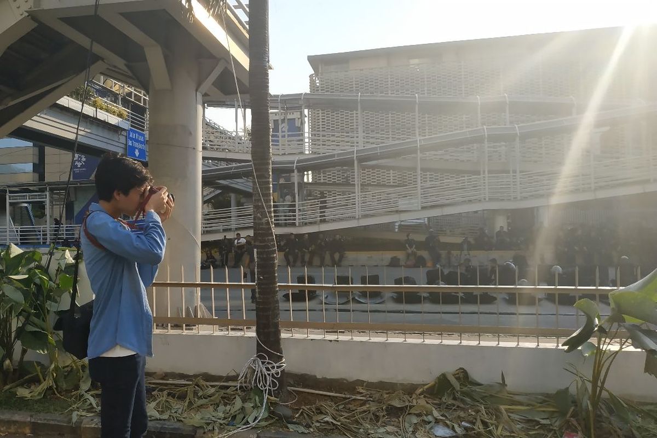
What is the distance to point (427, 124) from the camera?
2502 cm

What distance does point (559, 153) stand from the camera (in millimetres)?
22359

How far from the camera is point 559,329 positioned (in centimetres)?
394

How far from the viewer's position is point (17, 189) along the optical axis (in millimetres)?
20484

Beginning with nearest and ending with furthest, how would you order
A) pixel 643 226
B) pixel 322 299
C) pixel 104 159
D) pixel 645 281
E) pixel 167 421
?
pixel 104 159, pixel 645 281, pixel 167 421, pixel 322 299, pixel 643 226

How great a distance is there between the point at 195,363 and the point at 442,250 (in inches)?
635

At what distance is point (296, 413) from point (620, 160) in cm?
1997

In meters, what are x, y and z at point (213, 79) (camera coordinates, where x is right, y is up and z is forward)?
(-1.82, 2.20, 7.09)

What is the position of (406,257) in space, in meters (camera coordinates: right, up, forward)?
(2.99, -1.46, 17.20)

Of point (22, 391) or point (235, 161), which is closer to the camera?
point (22, 391)

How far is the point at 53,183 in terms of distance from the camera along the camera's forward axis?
19.9 metres

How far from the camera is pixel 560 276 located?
7.39 meters

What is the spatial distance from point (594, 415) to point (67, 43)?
320 inches

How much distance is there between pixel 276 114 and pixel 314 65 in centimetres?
650

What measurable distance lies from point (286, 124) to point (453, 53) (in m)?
11.6

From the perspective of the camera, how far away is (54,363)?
13.7 feet

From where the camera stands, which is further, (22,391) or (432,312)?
(432,312)

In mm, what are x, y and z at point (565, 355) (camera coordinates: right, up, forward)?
(2040, -1174, 3854)

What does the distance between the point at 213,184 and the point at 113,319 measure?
2103cm

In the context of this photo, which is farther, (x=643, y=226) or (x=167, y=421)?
(x=643, y=226)

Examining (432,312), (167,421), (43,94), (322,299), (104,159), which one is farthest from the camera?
(43,94)

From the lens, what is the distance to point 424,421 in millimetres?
3557

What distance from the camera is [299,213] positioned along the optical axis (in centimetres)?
2008
